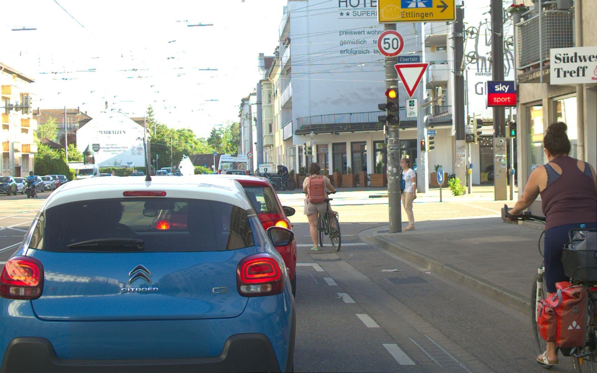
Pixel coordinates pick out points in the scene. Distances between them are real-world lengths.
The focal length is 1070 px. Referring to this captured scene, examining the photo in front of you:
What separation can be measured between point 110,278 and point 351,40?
2729 inches

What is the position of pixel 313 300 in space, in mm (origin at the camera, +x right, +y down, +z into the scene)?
(201, 1369, 12460)

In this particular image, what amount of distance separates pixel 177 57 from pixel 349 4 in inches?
1437

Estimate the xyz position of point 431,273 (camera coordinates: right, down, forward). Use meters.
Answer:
(1.95, 1.32, 15.43)

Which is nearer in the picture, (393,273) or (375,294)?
(375,294)

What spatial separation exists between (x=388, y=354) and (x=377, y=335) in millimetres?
1023

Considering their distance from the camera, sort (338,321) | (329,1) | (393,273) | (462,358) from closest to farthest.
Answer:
(462,358) → (338,321) → (393,273) → (329,1)

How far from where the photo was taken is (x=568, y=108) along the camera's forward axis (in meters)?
21.0

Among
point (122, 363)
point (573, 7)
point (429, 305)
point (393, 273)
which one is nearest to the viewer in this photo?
point (122, 363)

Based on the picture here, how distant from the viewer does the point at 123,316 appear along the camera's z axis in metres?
5.56

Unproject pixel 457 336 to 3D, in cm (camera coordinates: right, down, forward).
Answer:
(148, 141, 979)

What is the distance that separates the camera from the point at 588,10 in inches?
741

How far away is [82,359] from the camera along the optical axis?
18.0 feet

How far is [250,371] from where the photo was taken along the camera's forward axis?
5593 mm

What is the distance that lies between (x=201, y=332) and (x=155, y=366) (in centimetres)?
30

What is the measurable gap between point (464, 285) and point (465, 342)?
14.9 feet

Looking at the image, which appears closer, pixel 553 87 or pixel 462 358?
pixel 462 358

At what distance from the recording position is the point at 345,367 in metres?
8.29

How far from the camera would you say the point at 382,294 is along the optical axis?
13.4 m

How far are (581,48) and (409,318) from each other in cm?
818

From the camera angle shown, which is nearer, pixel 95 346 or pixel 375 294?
pixel 95 346

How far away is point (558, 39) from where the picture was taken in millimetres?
19076

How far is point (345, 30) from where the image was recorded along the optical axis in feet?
243
